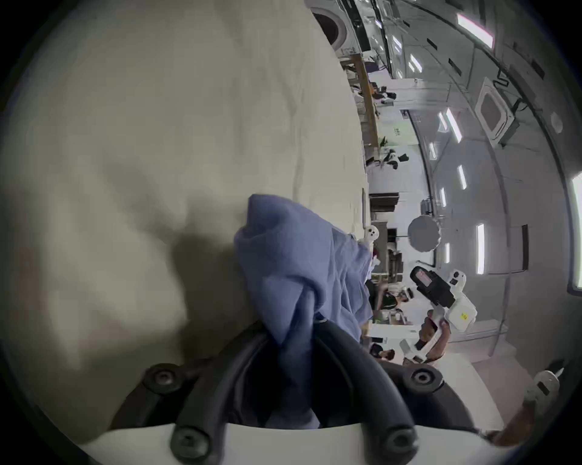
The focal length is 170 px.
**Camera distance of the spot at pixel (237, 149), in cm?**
Around 10 cm.

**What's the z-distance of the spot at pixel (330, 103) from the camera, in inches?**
The spot at pixel (330, 103) sits about 13 in away.

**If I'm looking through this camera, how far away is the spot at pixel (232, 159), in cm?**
10 cm, roughly.

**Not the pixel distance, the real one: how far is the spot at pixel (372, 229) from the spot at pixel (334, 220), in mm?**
Best guess: 481 mm.

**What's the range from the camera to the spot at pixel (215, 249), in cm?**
Close to 9 cm.

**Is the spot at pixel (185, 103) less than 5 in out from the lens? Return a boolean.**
true

